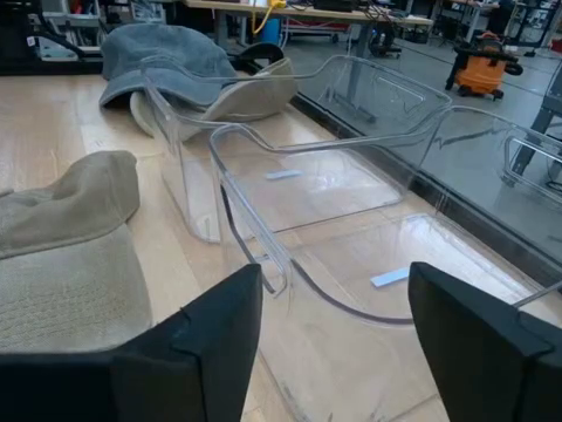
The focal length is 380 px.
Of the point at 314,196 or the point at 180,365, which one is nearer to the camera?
the point at 180,365

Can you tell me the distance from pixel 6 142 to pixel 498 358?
0.49 meters

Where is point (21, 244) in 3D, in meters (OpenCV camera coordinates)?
(-0.164, 0.021, 0.245)

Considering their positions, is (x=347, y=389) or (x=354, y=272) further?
(x=354, y=272)

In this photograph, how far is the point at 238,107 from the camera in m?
0.48

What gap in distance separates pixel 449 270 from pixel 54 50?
67.4 cm

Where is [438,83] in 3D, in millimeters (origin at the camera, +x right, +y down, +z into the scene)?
(1698, -1369, 3998)

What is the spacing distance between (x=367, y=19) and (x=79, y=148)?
8.487 feet

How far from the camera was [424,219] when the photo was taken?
36.2cm

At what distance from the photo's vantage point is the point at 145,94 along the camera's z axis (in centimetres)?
47.9

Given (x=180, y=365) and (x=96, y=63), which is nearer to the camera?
(x=180, y=365)

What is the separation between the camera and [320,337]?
0.24m

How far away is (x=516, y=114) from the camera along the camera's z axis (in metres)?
3.51

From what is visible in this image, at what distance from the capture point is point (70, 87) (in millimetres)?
569

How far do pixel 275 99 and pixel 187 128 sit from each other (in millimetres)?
140

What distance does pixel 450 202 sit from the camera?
0.37 m

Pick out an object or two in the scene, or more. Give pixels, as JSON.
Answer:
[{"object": "khaki hat", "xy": [26, 258]}, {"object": "clear bin", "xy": [365, 201]}]

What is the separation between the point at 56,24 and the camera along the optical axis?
6.268ft
